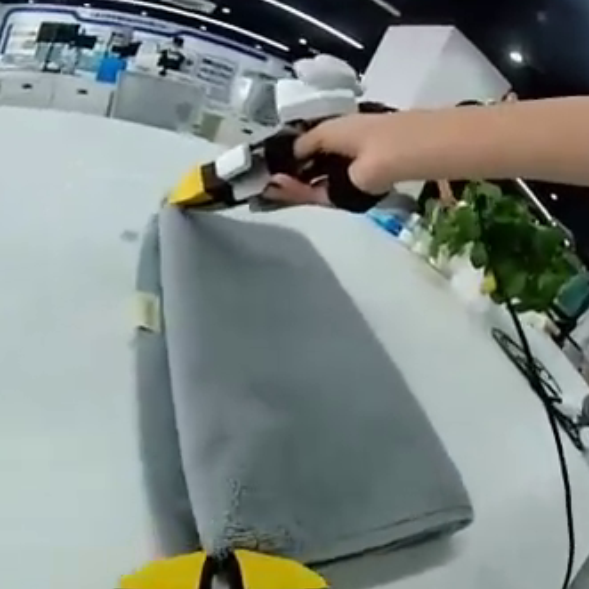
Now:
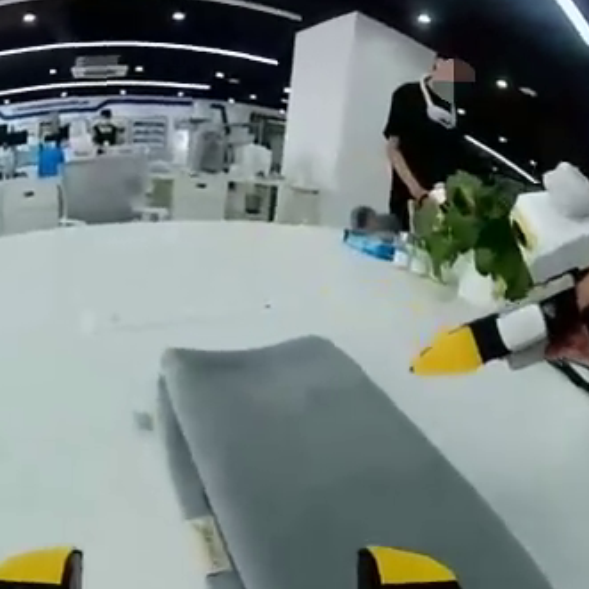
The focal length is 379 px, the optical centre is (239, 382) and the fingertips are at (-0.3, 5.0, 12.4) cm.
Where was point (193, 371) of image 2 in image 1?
[190, 234]
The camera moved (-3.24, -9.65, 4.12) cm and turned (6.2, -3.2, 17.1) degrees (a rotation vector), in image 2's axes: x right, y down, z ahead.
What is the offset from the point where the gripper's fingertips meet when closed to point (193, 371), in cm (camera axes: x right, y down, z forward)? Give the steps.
In image 1: (190, 234)
Lens distortion: too large to triangulate
Depth by eye ≈ 31.8 cm
Right of the camera = (x - centre x) × depth / focal length = (193 - 239) × 31.8 / 379 = -3.9 cm
Down from the camera = (y - centre y) × depth / focal length = (371 - 382) × 31.8 / 379 = -0.9 cm
From the fingertips = (right, down, depth) - fingertips = (-3.9, -0.9, 31.8) - (-0.3, 5.0, 12.4) = (-3.6, -5.9, 19.4) cm
Between the fingers? no
